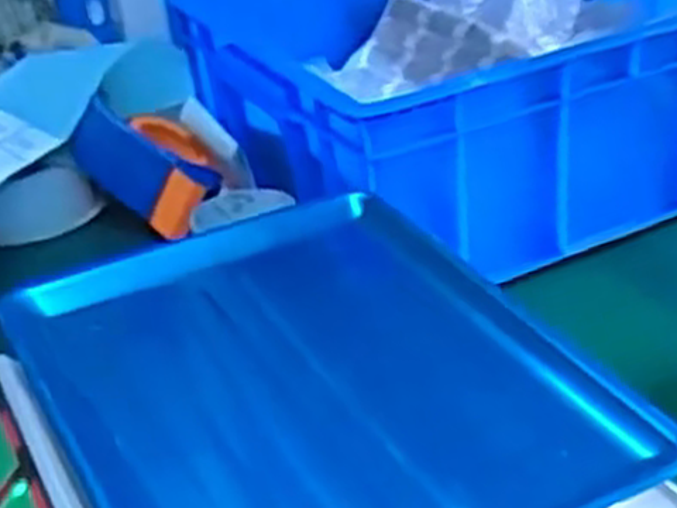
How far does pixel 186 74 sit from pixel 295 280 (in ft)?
1.41

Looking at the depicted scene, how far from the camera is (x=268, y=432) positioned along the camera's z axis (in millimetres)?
547

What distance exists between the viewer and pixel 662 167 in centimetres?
87.2

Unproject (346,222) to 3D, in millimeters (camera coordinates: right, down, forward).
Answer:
(6, -19, 696)

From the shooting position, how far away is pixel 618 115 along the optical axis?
0.83 metres

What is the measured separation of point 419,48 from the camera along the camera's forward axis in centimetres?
103.1

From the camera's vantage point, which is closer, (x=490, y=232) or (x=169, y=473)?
(x=169, y=473)

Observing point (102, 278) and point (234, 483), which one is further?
point (102, 278)

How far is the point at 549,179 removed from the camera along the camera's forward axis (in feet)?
2.71

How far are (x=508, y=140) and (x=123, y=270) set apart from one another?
0.29m

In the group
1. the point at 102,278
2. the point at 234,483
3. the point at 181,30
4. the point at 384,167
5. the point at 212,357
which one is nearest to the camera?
the point at 234,483

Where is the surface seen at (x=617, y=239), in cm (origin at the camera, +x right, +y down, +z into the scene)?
(22.5, -1.3, 87.2)

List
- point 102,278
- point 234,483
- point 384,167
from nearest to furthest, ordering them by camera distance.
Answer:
1. point 234,483
2. point 102,278
3. point 384,167

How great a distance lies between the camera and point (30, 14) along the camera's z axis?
1.17 m

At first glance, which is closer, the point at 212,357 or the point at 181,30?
the point at 212,357

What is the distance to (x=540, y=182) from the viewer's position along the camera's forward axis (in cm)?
82.4

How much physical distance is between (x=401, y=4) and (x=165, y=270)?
0.47 metres

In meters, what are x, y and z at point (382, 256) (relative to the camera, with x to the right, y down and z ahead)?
(0.027, 0.001, 0.657)

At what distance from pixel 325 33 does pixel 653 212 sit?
398 millimetres

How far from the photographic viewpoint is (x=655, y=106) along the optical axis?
2.751ft

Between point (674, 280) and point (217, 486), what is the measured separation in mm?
433

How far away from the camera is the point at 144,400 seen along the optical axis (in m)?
0.57

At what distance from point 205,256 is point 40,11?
1.874 feet
